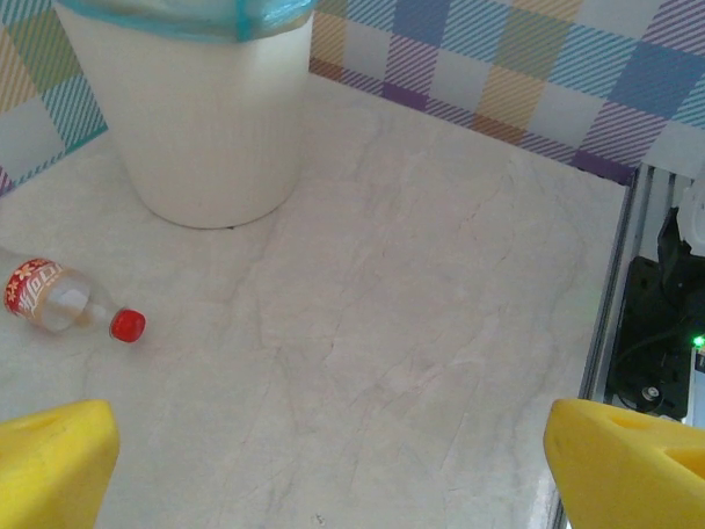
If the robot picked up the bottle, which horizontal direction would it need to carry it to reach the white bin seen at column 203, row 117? Right
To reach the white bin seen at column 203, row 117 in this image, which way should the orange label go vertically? Up
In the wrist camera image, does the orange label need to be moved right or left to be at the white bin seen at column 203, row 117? Right
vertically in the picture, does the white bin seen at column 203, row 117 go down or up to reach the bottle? Down
